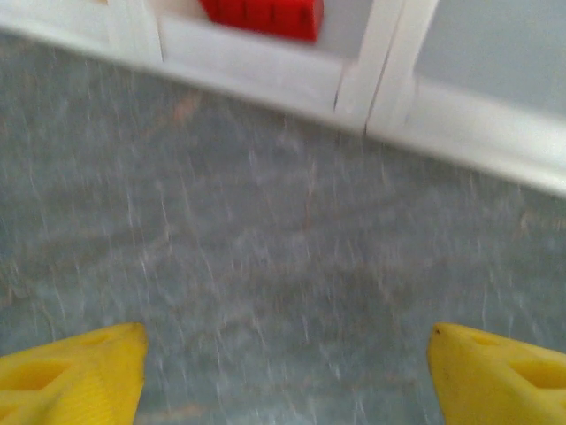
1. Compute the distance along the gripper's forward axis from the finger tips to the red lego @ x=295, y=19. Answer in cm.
12.6
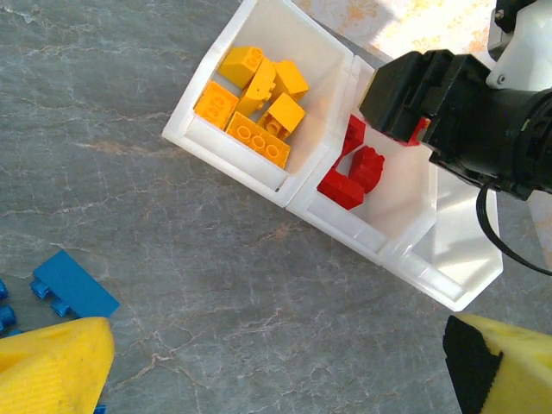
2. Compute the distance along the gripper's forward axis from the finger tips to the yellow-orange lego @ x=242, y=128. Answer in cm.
24.4
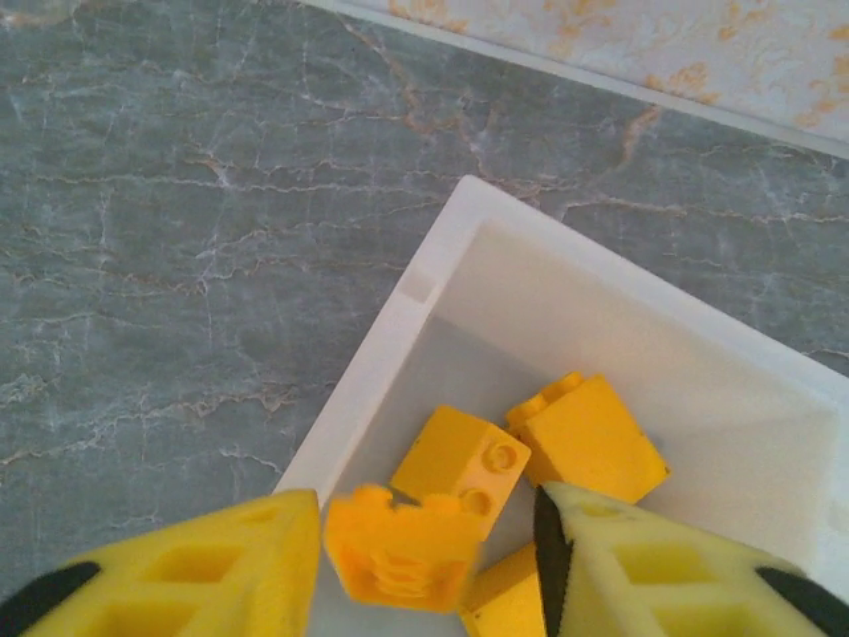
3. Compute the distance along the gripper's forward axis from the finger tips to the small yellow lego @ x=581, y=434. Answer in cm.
6.2
